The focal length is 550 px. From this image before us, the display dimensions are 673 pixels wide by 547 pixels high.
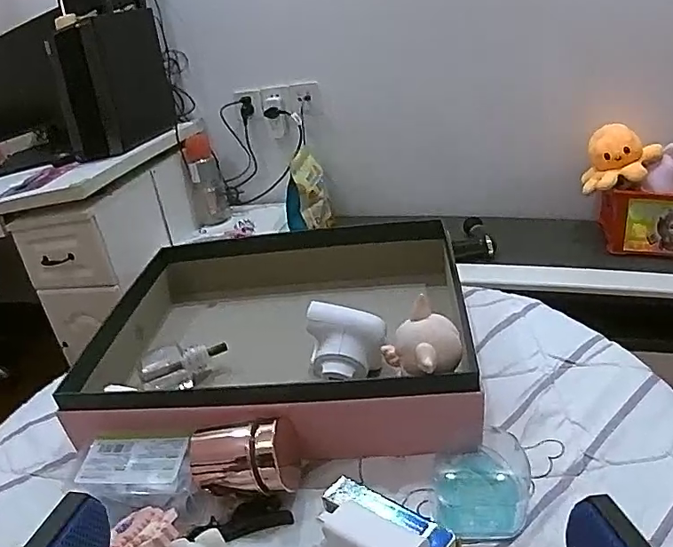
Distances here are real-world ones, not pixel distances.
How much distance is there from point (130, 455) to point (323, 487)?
0.122 metres

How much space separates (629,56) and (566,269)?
580 millimetres

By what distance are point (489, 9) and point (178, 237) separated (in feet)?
3.294

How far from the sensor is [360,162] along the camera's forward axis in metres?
1.482

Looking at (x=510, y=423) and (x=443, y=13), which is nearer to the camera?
(x=510, y=423)

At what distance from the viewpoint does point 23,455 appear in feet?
1.176

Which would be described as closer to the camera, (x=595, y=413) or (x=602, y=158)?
(x=595, y=413)

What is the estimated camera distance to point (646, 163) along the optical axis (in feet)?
3.567

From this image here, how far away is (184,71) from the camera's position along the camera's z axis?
4.900 ft

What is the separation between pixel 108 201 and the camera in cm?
118.9

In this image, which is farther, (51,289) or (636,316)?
(51,289)

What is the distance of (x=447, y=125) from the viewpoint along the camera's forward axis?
1368 millimetres

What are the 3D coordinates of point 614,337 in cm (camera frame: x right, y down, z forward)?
(61.0, 12.6, 108.7)

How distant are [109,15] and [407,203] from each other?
943 millimetres

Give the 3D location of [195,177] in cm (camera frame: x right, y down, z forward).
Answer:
(-38.9, -27.4, 148.2)

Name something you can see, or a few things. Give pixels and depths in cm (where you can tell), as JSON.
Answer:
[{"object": "clear bottle", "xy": [177, 366]}, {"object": "flat packet", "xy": [132, 461], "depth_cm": 30.5}, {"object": "small doll", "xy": [425, 345], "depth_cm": 30.0}, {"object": "rose-gold cup", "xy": [248, 456], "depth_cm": 28.1}, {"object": "pink box", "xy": [392, 429], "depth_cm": 31.3}]

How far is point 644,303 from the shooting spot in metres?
1.034

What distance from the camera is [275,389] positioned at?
0.309 meters
